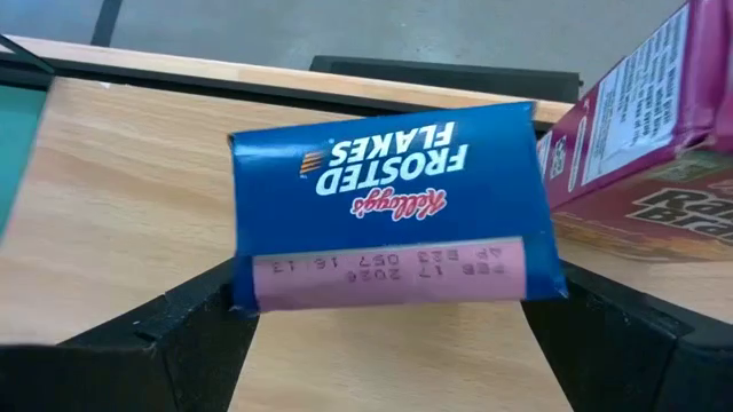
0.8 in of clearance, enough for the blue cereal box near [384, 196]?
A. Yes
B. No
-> B
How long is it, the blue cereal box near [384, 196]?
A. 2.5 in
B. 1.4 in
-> A
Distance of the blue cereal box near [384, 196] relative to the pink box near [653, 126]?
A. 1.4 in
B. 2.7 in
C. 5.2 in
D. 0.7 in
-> B
